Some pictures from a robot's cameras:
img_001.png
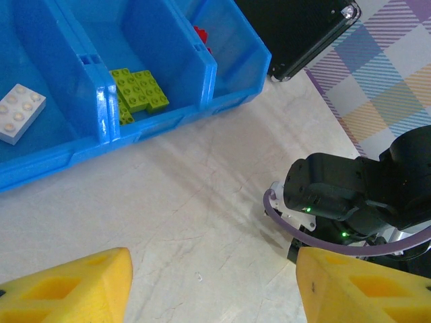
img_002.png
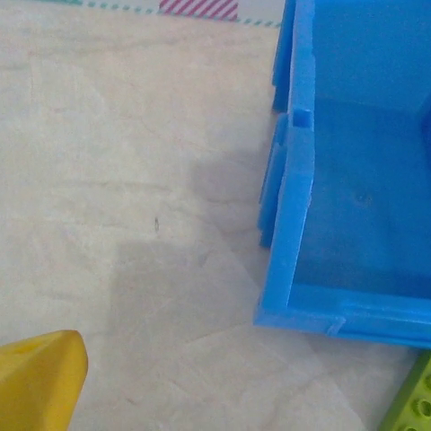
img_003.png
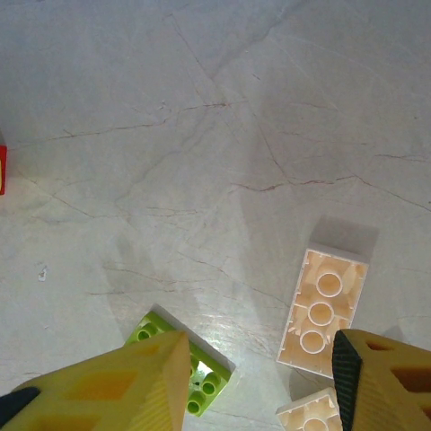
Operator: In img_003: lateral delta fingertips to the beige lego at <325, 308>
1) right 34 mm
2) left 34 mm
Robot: 1
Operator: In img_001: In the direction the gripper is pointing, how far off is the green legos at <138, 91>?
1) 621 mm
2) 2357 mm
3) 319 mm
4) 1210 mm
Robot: 3
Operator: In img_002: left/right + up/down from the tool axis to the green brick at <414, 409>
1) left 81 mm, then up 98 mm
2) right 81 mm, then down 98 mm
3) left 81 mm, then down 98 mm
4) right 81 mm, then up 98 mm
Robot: 2
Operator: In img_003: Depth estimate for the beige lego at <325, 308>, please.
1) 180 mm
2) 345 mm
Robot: 1
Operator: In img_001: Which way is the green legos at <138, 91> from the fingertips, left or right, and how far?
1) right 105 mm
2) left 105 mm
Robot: 2
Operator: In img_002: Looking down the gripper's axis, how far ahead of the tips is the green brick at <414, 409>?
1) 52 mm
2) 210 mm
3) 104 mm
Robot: 1
